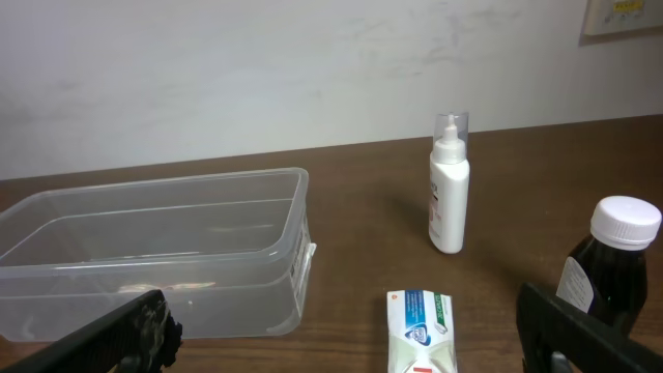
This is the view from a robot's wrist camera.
A curtain is raised over the photo from its bottom edge. Which of the white cap seen at (627, 217) or the dark bottle seen at (604, 276) gets covered first? The dark bottle.
Pushing a blind up over this picture from the bottom, which disappears first: the dark bottle seen at (604, 276) or the white cap seen at (627, 217)? The dark bottle.
Swiping the dark bottle seen at (604, 276) away from the gripper: right or left, from the camera's view? Right.
